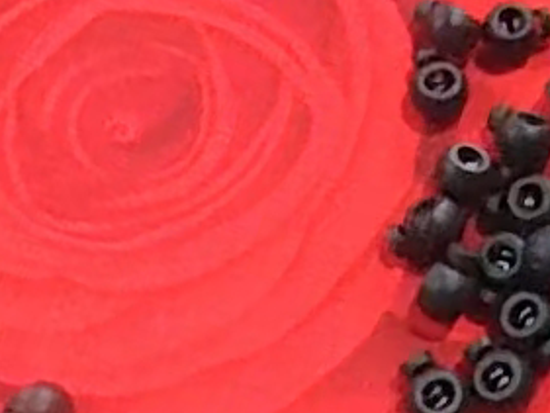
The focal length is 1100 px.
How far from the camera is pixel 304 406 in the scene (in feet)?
0.905

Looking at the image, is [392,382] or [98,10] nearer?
[392,382]

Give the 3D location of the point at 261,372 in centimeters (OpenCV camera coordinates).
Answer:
(-0.3, 4.2, 28.0)

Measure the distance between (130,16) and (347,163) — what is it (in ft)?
0.250

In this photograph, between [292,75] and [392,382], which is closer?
[392,382]

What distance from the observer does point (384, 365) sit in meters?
0.276

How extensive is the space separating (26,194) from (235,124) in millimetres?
58

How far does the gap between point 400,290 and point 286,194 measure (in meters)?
0.040

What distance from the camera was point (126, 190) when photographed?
0.299 meters

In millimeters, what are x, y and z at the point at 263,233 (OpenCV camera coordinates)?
(-3, 7, 292)

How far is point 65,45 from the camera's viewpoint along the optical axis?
314 mm

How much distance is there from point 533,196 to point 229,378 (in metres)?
0.089

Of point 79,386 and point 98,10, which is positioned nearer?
point 79,386

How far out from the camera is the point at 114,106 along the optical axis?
0.306m

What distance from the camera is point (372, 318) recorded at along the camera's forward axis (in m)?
0.281

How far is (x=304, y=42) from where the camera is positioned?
0.309 metres

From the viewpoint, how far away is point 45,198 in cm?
29.9

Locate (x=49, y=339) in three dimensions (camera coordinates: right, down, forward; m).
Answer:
(-0.056, 0.033, 0.286)

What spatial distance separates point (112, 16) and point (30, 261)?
74mm

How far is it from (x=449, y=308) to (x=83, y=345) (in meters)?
0.093

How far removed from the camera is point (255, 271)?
28.9 centimetres
